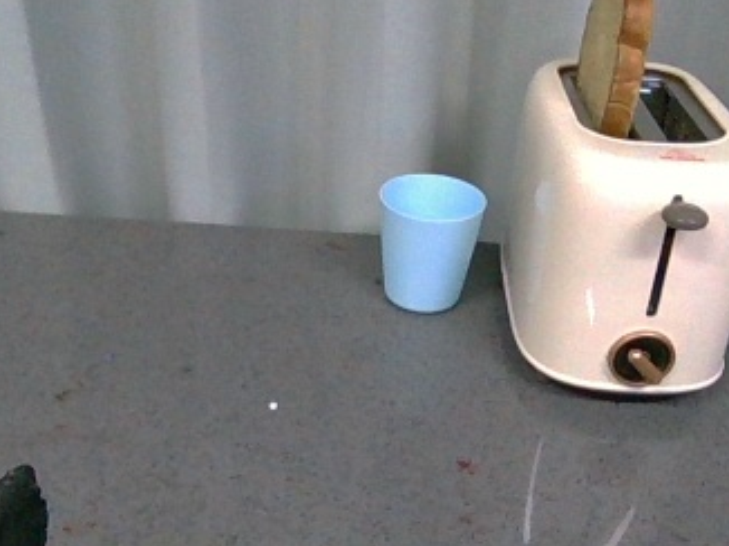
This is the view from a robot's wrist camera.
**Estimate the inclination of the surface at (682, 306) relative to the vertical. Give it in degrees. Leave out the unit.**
0

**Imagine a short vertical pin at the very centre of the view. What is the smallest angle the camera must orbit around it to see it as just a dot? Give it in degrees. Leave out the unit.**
62

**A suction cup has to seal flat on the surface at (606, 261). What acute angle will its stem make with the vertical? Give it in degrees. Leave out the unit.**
88

